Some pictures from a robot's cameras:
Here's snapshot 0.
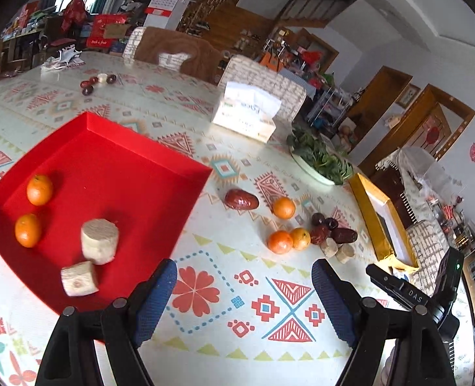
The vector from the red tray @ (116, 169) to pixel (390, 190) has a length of 76.4 inches.
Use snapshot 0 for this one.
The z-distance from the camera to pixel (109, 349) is 1.6 inches.
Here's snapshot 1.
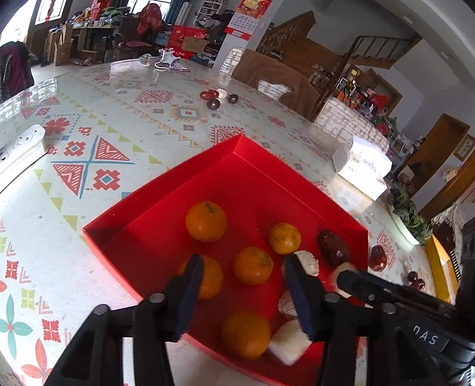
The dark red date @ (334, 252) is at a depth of 8.1 inches.
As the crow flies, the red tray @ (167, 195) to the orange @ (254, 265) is 4.3 inches.
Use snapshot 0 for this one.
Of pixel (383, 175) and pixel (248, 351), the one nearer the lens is pixel (248, 351).
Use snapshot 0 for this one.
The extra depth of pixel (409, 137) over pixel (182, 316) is 70.0 inches.
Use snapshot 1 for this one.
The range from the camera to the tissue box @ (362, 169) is 15.2 inches.
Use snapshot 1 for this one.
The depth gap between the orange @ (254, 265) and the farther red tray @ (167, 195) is 1.8 inches.
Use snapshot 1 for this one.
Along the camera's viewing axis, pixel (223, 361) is 3.8 inches out.
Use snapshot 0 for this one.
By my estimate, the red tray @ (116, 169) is 9.1 inches from the camera.
